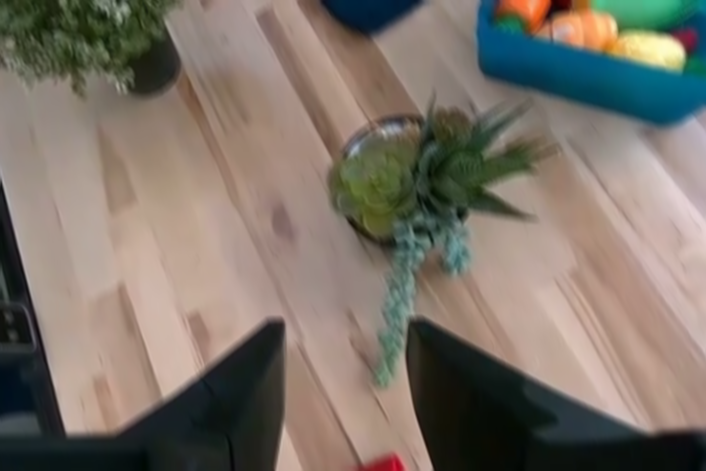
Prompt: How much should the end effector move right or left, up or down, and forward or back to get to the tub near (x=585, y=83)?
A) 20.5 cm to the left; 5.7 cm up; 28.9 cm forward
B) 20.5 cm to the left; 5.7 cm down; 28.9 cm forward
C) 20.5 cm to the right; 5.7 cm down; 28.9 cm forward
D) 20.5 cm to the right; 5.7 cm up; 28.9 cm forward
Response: D) 20.5 cm to the right; 5.7 cm up; 28.9 cm forward

